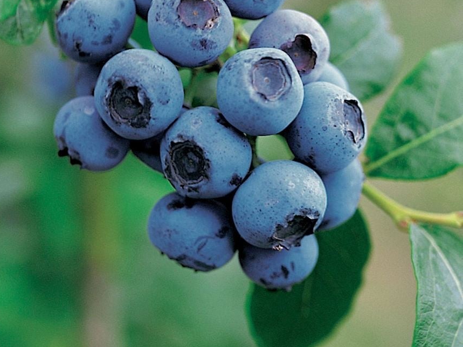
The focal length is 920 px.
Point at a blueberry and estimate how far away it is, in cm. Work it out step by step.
Location: (279, 205)
Edges: (238, 233), (320, 178)
Apparent span = sqrt((320 - 238)**2 + (233 - 178)**2) = 99 px
Real span ~ 1.5 cm
Depth = focal length * real span / apparent span = 920 * 1.5 / 99 = 13.9 cm
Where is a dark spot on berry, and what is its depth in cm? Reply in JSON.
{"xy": [129, 104], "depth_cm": 14.4}
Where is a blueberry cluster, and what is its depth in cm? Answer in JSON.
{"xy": [226, 131], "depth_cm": 14.4}
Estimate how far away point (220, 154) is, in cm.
14.2
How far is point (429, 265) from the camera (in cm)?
16.4
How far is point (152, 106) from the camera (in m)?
0.14
